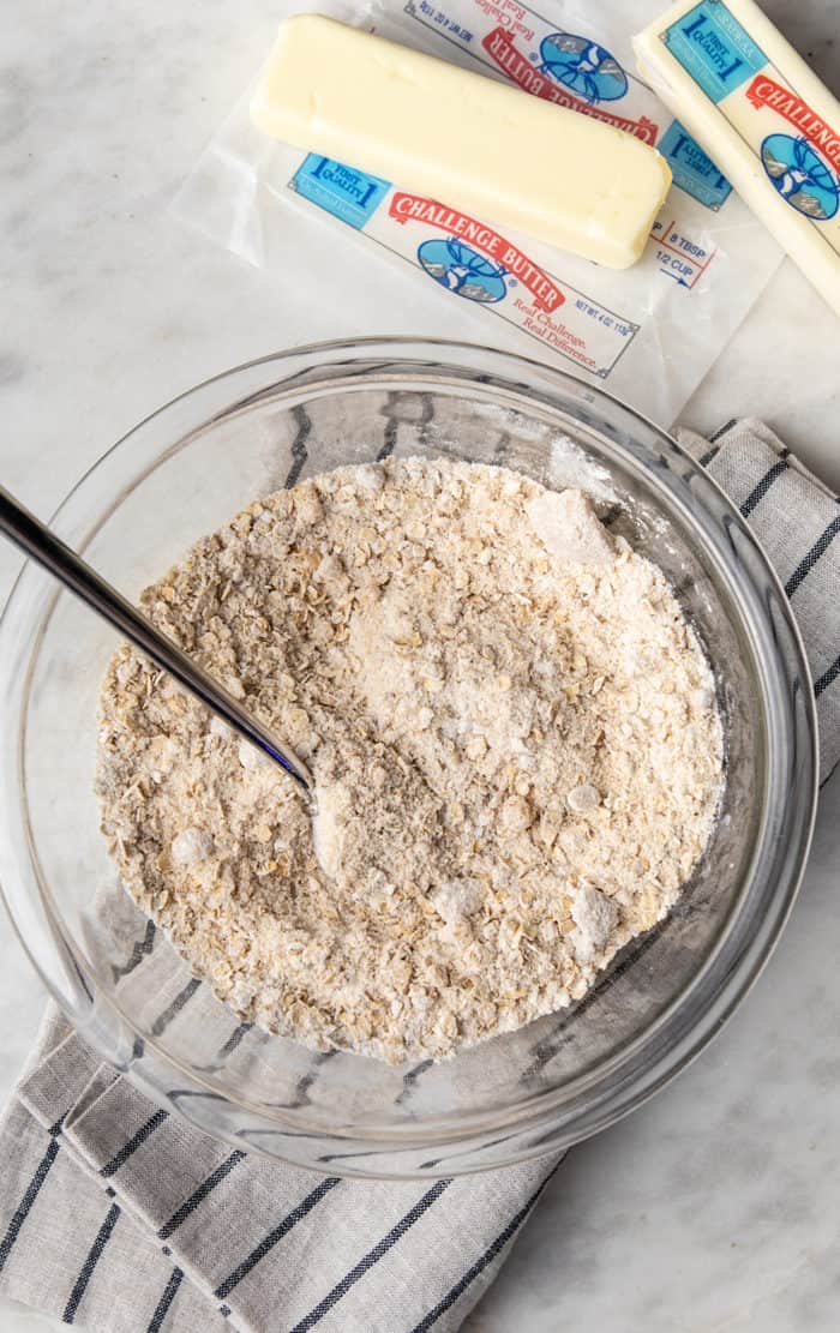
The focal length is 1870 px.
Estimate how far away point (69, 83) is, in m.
0.558
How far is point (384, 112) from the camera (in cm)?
53.5
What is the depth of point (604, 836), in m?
0.493
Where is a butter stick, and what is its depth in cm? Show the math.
Pixel: (463, 139)
Edges: (267, 67), (655, 215)
Apparent size = √((655 - 267)² + (215 - 67)²) = 415 px
Physical size ≈ 11.9 cm
Depth = focal length × physical size / apparent size = 1870 × 11.9 / 415 = 53.6 cm
